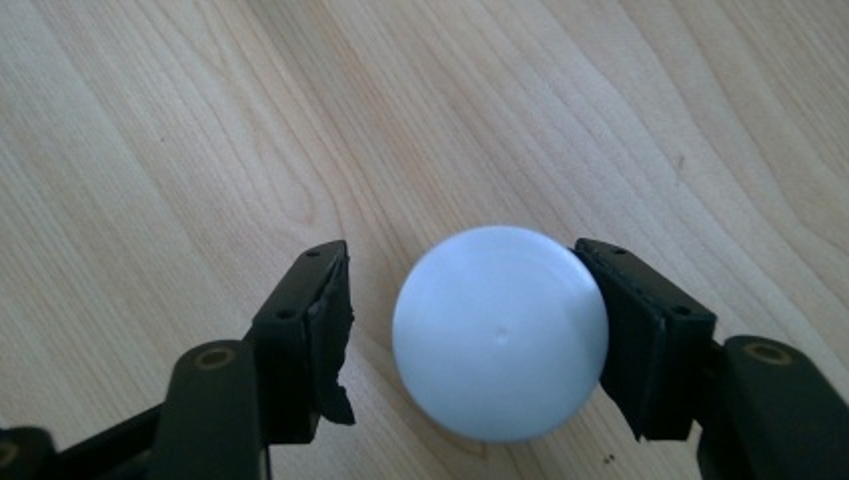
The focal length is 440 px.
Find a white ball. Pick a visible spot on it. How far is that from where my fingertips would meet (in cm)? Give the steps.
Where the fingertips would meet: pixel (458, 265), depth ≈ 11.2 cm
White ball: pixel (499, 325), depth ≈ 9.0 cm
Forward = object depth − fingertip depth = 9.0 − 11.2 = -2.2 cm
Right of the fingertips ≈ 0.7 cm
Down from the fingertips ≈ 1.1 cm
Straight-line distance = √(forward² + right² + down²) = √((-2.2)² + 0.7² + 1.1²) = 2.6 cm
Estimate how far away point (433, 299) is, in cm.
9.2
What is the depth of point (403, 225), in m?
0.13
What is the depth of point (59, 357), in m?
0.14
